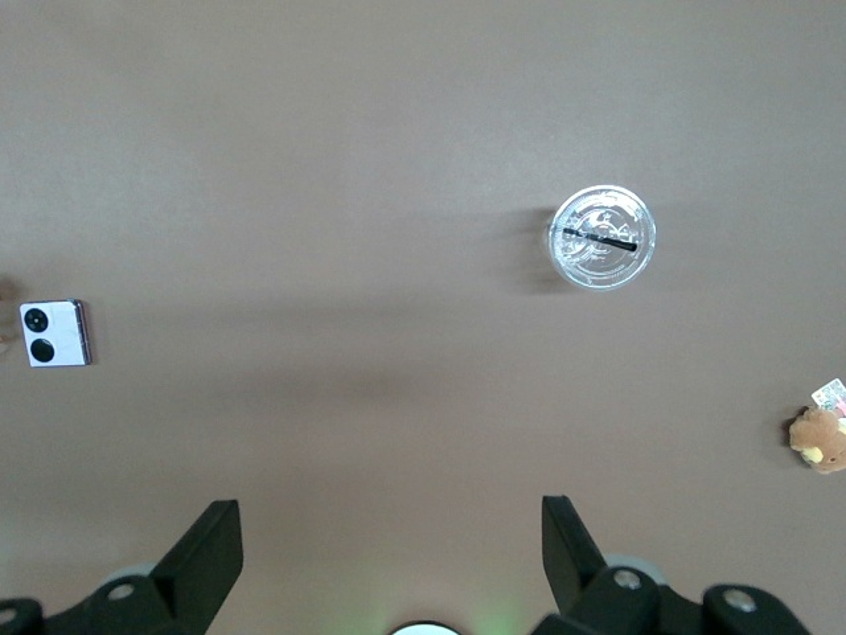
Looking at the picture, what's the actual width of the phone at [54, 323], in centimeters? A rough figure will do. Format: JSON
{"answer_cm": 8}
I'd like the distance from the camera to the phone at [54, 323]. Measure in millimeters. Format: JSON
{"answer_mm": 646}
